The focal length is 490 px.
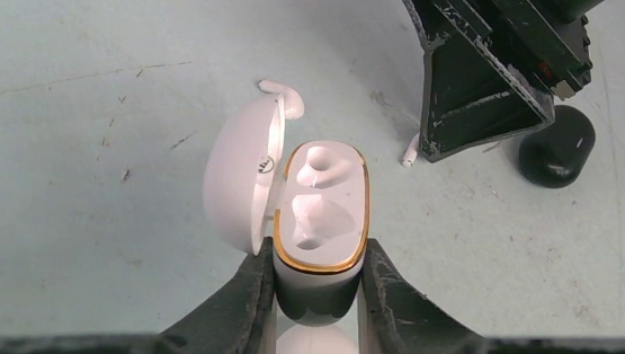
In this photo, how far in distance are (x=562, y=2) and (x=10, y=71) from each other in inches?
10.01

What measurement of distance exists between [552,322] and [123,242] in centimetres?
22.1

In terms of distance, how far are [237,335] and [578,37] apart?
0.20 metres

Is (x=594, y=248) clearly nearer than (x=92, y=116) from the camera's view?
No

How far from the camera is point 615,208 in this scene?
1.001 feet

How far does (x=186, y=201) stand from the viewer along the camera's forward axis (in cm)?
23.4

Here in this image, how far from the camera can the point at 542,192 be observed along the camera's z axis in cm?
29.6

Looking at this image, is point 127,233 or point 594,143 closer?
point 127,233

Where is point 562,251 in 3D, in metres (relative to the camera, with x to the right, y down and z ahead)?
(0.147, 0.044, 0.277)

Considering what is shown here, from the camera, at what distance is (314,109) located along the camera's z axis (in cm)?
28.1

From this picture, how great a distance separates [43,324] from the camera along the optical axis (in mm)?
194

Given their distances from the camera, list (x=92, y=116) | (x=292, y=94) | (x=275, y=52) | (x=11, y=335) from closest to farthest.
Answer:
(x=11, y=335), (x=92, y=116), (x=292, y=94), (x=275, y=52)

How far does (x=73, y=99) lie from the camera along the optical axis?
0.806 feet

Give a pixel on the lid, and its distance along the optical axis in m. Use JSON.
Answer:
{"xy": [240, 173], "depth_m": 0.109}

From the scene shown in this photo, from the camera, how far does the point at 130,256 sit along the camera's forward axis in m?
0.21

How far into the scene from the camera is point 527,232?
0.28 m

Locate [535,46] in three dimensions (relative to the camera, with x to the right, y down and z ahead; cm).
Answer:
(9.0, -5.2, 19.2)

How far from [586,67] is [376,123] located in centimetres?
11.9

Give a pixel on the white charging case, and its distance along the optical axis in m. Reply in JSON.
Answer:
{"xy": [322, 214], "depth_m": 0.119}
